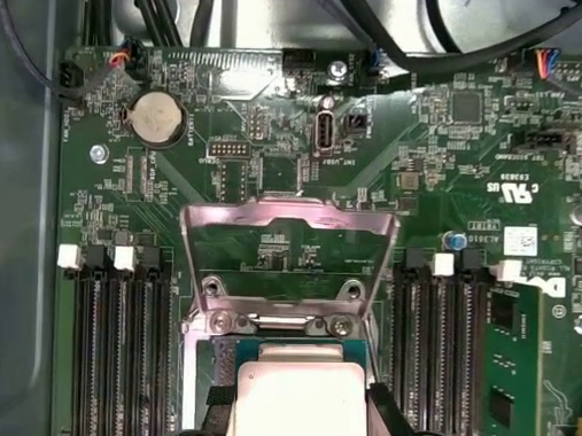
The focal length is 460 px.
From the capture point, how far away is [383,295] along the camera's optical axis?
18.0 centimetres

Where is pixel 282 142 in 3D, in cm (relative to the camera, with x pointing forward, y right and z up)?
(18.2, -0.3, 3.0)

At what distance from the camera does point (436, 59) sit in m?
0.175

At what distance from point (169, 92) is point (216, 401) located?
0.114 meters

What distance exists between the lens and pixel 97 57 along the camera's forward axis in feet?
0.591

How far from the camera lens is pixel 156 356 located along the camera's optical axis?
176 mm

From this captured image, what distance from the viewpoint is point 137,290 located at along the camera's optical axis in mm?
175

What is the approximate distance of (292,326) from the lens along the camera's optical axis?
164 mm

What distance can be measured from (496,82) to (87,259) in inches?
6.80

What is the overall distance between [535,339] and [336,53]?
4.98 inches

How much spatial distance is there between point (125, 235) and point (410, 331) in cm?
11.8

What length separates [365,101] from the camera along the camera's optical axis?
18.3 centimetres

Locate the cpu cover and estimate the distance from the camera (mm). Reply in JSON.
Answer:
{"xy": [288, 216], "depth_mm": 181}

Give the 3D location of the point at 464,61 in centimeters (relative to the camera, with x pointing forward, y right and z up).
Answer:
(17.6, 6.6, 6.0)

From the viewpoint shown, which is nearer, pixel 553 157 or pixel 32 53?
pixel 32 53

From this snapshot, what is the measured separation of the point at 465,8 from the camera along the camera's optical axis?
7.79 inches
